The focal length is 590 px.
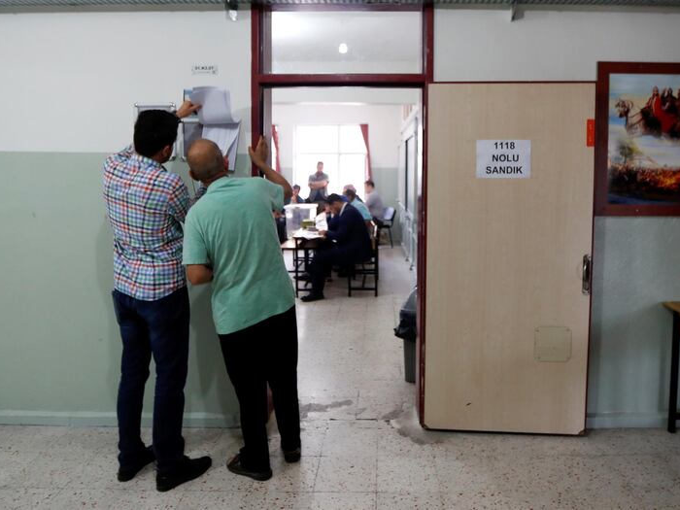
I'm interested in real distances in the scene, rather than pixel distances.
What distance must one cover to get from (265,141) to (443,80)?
97 cm

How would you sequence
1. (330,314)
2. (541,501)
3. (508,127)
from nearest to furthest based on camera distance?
(541,501)
(508,127)
(330,314)

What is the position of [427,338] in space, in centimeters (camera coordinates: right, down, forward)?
(46, 44, 313)

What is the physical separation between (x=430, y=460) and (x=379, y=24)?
351 centimetres

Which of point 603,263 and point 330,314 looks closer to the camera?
point 603,263

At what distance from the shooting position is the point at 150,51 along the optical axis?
3.12 m

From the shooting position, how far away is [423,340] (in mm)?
3157

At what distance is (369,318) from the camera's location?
19.2ft

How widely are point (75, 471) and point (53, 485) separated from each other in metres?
0.13

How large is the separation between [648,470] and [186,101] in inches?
110

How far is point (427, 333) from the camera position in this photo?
3.13 meters

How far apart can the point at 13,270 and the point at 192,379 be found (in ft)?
3.76

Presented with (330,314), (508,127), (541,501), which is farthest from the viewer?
(330,314)

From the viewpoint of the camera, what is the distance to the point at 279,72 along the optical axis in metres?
3.14

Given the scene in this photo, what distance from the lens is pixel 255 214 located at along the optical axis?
2.47 metres

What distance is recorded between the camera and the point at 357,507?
8.13ft

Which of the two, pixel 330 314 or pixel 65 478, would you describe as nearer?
pixel 65 478

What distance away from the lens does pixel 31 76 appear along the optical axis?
3.16m

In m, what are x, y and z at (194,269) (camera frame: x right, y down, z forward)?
(-0.59, 0.06, 2.42)

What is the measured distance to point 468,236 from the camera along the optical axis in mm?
3049

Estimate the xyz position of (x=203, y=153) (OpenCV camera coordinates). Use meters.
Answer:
(-0.57, -0.42, 2.49)

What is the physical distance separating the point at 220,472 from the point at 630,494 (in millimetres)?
1836
